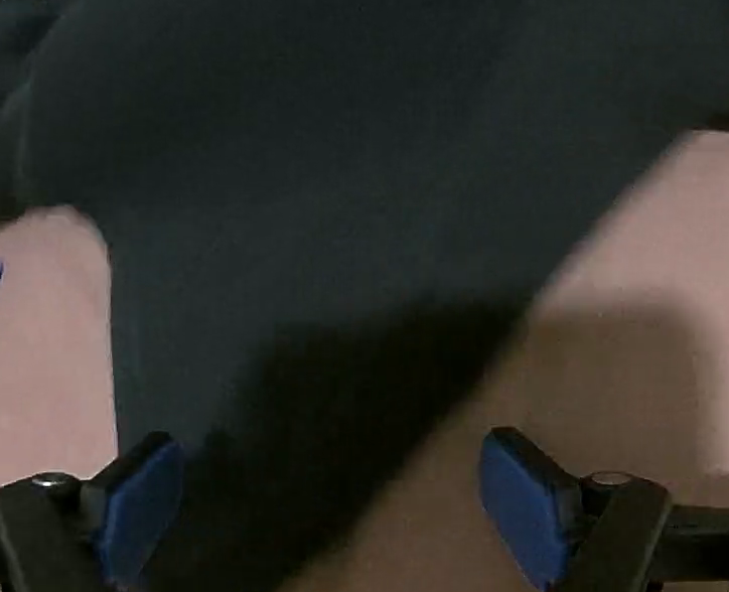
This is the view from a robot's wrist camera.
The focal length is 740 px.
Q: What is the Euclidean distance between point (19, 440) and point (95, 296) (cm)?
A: 7.2 centimeters
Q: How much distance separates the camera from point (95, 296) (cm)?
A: 31.7 centimeters
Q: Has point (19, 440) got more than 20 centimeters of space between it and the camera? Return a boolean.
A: True
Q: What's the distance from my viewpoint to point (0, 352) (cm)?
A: 33.6 centimeters
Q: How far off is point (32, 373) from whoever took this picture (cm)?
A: 31.5 centimeters
